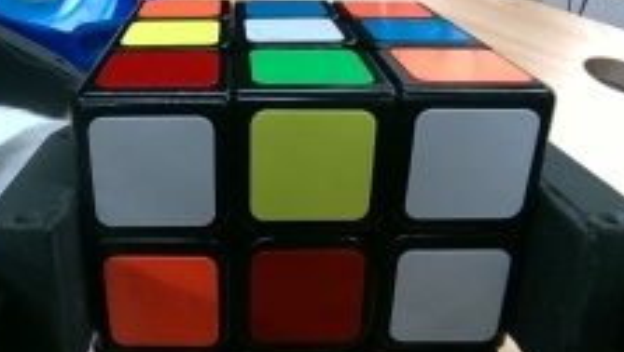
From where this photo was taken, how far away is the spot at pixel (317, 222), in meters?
0.073 m
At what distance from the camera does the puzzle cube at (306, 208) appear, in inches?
2.8 in
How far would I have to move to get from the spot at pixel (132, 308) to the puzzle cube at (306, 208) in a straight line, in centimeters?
2.6 cm
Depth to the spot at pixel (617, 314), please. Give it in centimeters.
7.3 cm
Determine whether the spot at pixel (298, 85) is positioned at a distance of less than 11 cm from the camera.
yes
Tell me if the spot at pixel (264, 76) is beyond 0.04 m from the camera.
yes
